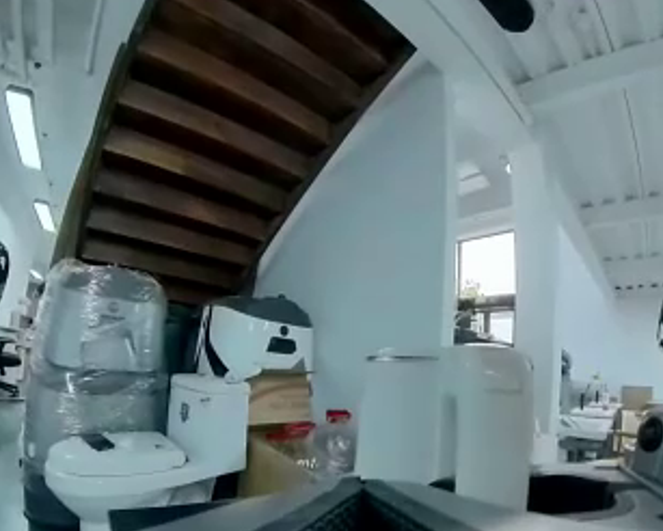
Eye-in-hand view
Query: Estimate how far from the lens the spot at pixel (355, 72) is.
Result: 177.8 centimetres
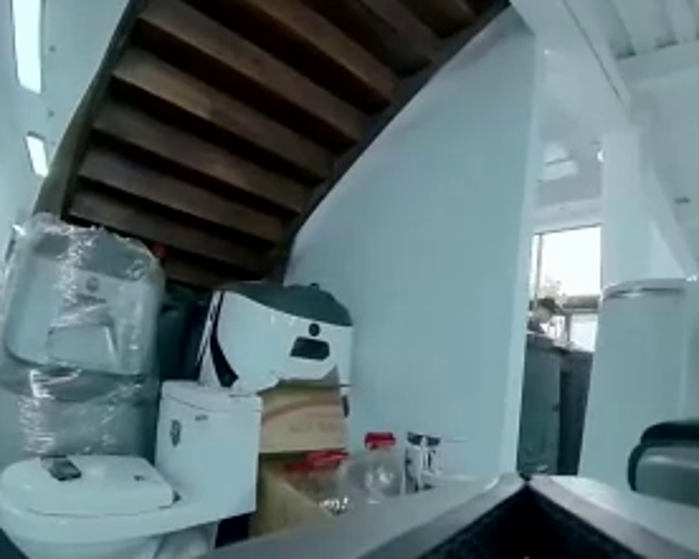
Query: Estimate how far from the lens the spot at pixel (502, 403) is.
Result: 113.8 centimetres
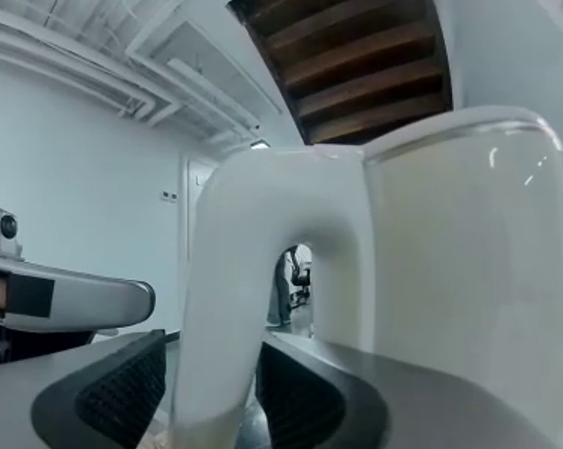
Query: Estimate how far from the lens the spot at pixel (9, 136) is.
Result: 78.5 centimetres
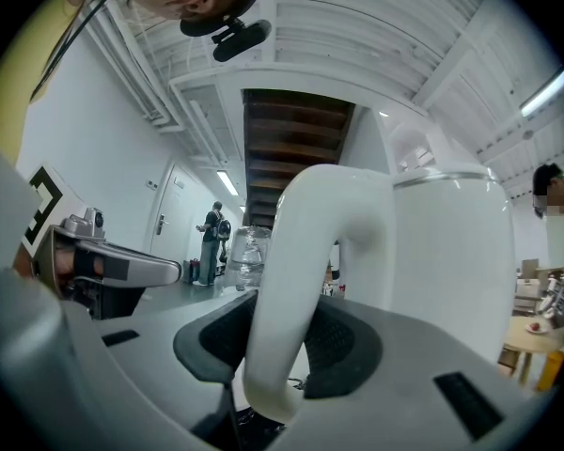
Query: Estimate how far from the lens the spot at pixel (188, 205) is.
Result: 255.8 centimetres
